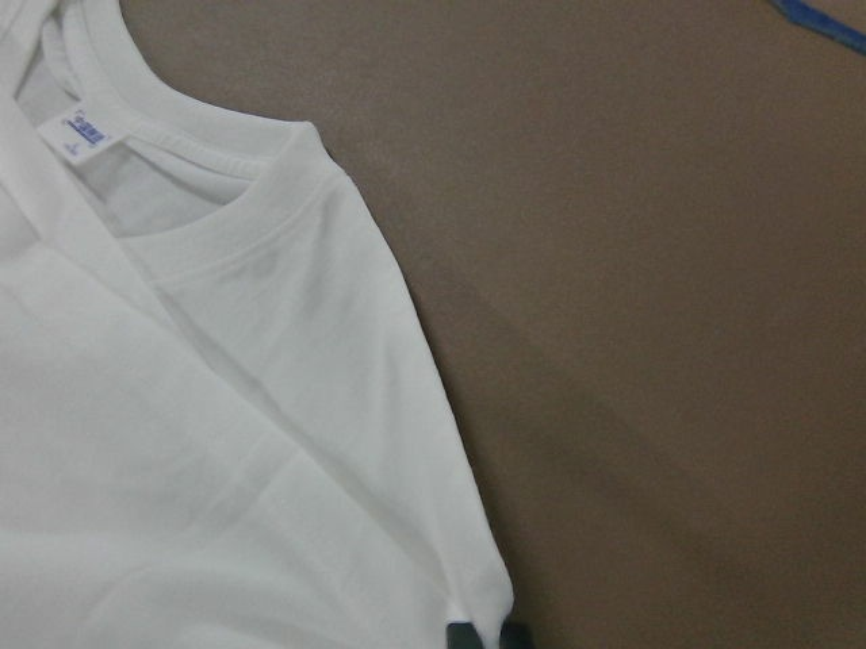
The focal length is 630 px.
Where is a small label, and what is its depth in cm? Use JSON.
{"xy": [76, 134], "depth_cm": 26.7}
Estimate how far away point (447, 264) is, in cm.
22.3
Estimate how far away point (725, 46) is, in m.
0.231
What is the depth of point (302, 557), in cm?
19.1
